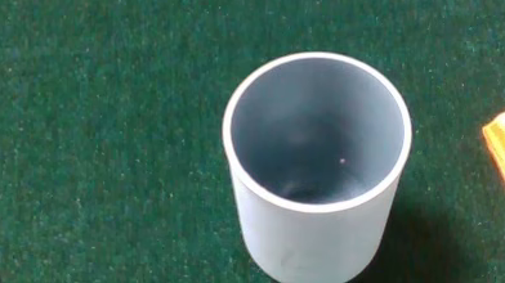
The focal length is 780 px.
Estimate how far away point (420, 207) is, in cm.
39.3
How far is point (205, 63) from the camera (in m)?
0.44
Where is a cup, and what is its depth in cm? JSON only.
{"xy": [316, 169], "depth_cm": 38.0}
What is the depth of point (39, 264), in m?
0.38
